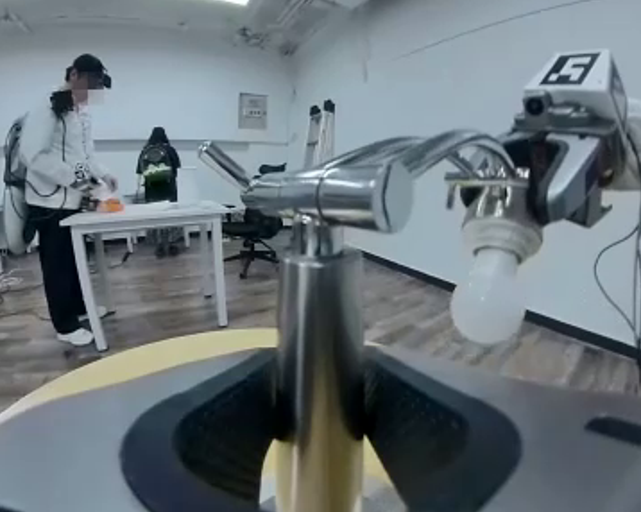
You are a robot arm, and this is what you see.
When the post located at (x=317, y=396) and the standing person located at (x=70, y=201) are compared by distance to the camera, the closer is the post.
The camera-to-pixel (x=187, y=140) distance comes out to three hundred thirty-eight centimetres.
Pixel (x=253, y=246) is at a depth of two hundred sixty-nine centimetres.
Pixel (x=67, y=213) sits one hundred sixteen centimetres from the camera.
